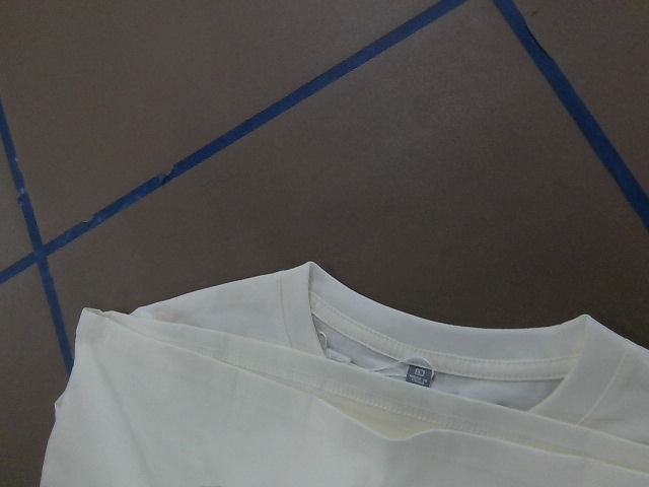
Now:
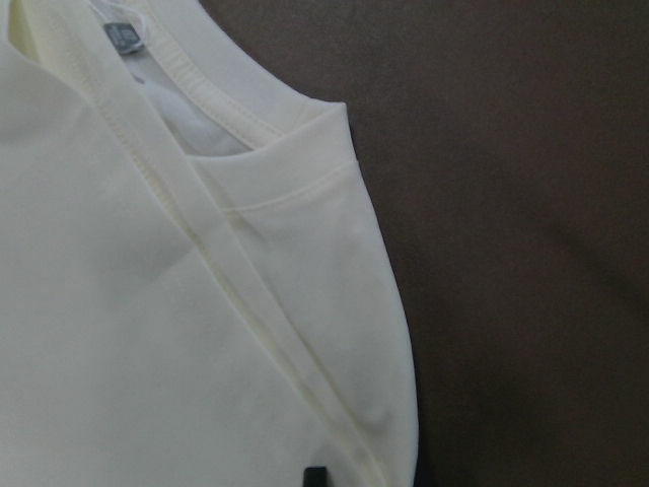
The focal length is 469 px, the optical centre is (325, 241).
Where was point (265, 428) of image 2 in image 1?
out of view
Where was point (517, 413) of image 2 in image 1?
out of view
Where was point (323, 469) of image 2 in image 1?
out of view
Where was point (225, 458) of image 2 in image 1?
out of view
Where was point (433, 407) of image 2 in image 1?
out of view
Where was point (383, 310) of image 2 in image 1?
out of view
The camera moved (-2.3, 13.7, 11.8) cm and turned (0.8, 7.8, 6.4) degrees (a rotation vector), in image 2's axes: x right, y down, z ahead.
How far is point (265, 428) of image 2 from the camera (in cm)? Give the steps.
In image 1: out of view, so can't triangulate
Estimated depth ~ 16.0 cm
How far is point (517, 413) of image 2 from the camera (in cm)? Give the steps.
In image 1: out of view, so can't triangulate
Estimated depth ~ 14.9 cm
